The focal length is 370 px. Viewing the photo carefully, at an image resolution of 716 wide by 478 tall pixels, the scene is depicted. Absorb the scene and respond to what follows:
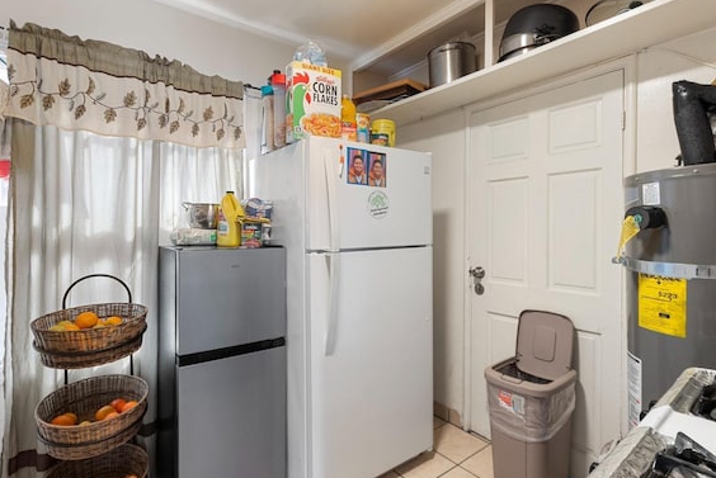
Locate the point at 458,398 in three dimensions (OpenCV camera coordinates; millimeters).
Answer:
(656, 1044, 2445)

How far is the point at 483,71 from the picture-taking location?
1.84 m

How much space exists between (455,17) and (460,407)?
2.36 m

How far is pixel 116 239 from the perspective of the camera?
5.88ft

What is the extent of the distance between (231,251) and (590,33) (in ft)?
5.71

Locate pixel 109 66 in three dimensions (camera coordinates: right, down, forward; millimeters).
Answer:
(-1184, -822, 1737)

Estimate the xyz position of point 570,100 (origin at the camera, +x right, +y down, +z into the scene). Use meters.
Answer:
(1.07, -0.70, 1.88)

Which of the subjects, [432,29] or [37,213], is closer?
[37,213]

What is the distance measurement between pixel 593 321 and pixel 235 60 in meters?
2.44

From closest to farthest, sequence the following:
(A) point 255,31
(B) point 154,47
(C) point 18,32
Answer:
(C) point 18,32, (B) point 154,47, (A) point 255,31

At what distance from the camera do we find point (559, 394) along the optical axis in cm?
174

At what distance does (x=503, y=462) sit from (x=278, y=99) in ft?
6.79

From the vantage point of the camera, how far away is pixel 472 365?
237cm

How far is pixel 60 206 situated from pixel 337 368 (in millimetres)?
1458

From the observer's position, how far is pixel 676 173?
1146 millimetres

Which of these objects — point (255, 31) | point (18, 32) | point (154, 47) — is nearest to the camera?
point (18, 32)

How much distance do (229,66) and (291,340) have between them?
1.63 metres

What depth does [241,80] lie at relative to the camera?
2233 mm

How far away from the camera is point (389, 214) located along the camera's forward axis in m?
1.86

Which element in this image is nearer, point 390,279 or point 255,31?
point 390,279

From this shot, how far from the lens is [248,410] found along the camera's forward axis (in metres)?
1.70

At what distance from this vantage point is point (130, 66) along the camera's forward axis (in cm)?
179

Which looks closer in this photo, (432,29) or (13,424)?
(13,424)
